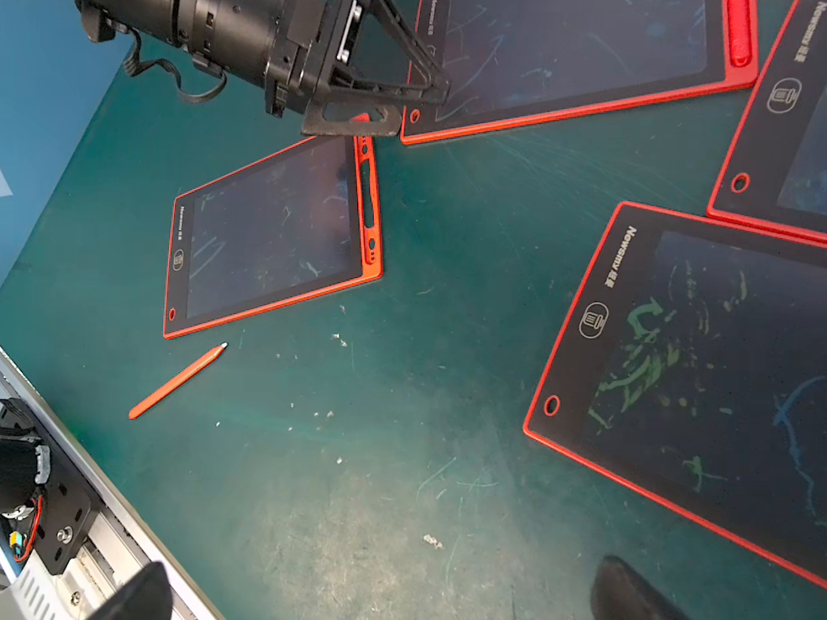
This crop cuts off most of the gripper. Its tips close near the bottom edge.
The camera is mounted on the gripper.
How far laterally do the gripper fingers have to travel to be aligned with the stylus near <176, 383>? Give it in cm. Reply in plain English.
=> The side offset from the fingertips to the stylus near <176, 383> works out to 18.0 centimetres to the left.
How far is the tablet near <772, 379> laterally from where the fingertips are? Give it in cm. Reply in plain English.
=> The horizontal offset in the image from the tool tip to the tablet near <772, 379> is 19.3 centimetres to the right.
